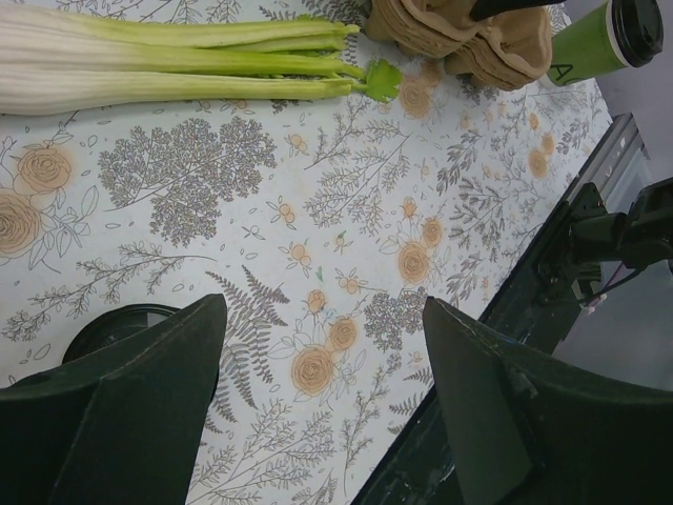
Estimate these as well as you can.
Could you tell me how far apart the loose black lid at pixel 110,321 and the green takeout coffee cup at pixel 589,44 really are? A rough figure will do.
That's roughly 57 centimetres.
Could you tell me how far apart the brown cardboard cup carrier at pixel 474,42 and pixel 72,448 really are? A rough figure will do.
That's roughly 44 centimetres.
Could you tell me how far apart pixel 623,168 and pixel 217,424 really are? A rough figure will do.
That's roughly 72 centimetres.
